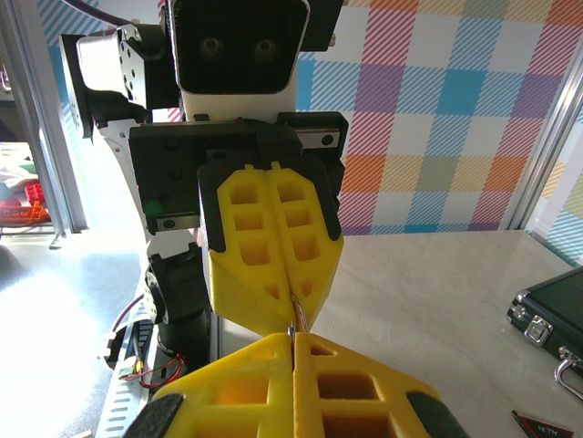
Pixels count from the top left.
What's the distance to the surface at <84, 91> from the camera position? 42.4 centimeters
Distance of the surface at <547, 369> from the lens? 49.8 centimeters
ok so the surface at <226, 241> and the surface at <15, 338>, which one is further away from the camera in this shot the surface at <15, 338>
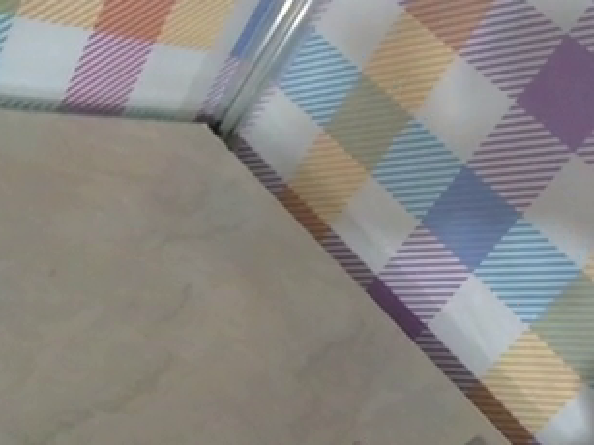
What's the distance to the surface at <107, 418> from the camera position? 49.9 centimeters
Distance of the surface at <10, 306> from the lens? 53.5 centimeters
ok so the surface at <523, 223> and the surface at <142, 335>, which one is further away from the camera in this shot the surface at <523, 223>
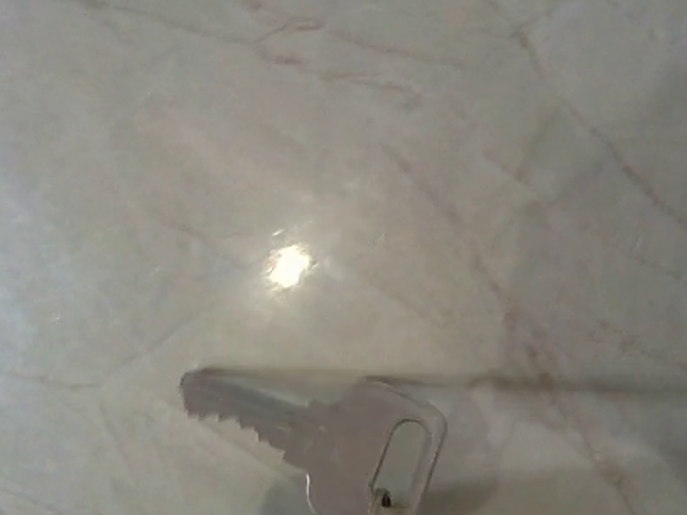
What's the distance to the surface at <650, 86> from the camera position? 8.6 centimeters
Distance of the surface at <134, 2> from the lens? 10.7 centimeters
